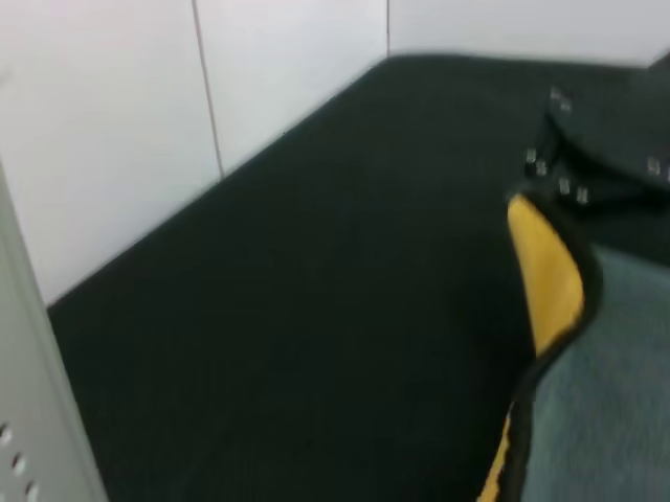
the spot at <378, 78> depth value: 32.8 inches
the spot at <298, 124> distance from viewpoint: 27.9 inches
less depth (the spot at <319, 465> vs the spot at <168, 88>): the spot at <319, 465>
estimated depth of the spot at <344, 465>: 12.6 inches
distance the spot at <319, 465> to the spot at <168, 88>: 13.2 inches
